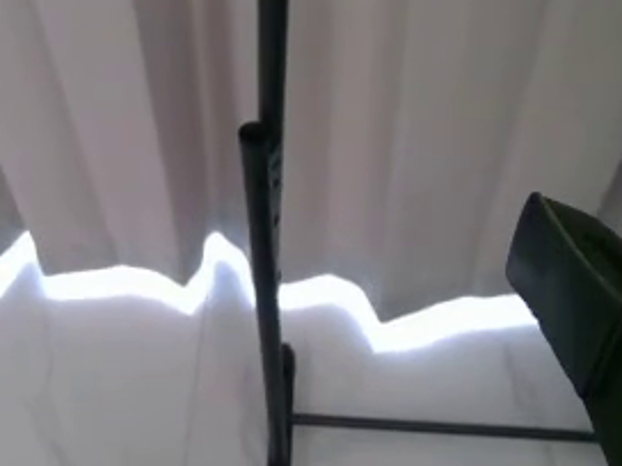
<question>If I'm looking through this camera, how far away is the surface at [431, 336]?</question>
<answer>130cm</answer>
<question>Compute the depth of the surface at [456, 343] in camera coordinates.</question>
<answer>129cm</answer>
<question>What distance separates the surface at [479, 33] from the camera?</question>
<answer>96cm</answer>
<question>How far does the camera sit from the surface at [465, 288]?</question>
<answer>132cm</answer>
<question>what depth is the surface at [238, 355] at</question>
<answer>125cm</answer>
<question>Guess how far the surface at [426, 225] is from the lens.</question>
<answer>122cm</answer>
